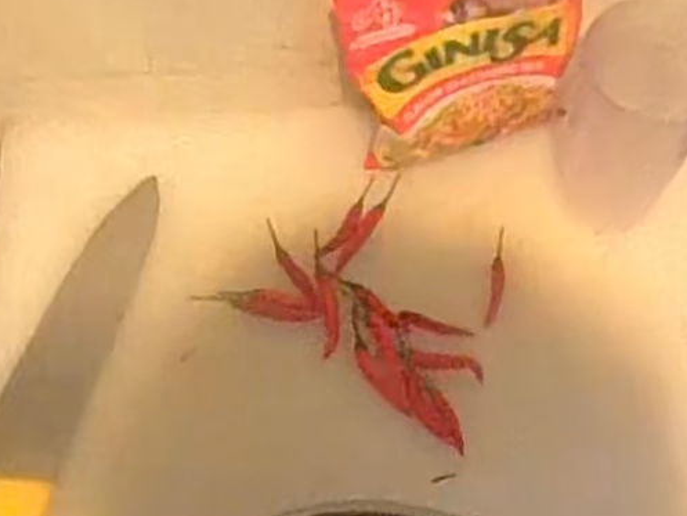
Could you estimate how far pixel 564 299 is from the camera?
0.595 meters

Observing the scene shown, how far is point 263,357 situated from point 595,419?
0.197 m

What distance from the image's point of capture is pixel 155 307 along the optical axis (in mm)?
583

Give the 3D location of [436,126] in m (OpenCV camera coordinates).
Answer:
(0.055, -0.077, 0.596)

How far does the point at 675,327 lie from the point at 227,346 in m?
0.261

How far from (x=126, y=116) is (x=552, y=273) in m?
0.272

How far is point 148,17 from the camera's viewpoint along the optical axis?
0.597 meters

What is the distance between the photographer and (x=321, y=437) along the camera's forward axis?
0.573 meters

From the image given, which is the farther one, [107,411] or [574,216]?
[574,216]

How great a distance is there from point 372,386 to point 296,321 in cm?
5.8

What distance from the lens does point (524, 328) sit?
594 mm

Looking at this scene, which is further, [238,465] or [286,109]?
[286,109]

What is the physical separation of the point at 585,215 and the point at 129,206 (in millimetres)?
277

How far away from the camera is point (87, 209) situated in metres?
0.626

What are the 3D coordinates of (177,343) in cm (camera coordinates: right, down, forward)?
(-9.3, 4.8, 57.5)

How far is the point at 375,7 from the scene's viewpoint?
530 mm

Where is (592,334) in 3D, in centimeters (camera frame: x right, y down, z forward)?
(14.8, 4.5, 59.1)

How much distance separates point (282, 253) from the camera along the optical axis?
23.82 inches

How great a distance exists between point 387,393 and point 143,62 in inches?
9.48

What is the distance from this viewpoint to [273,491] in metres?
0.567
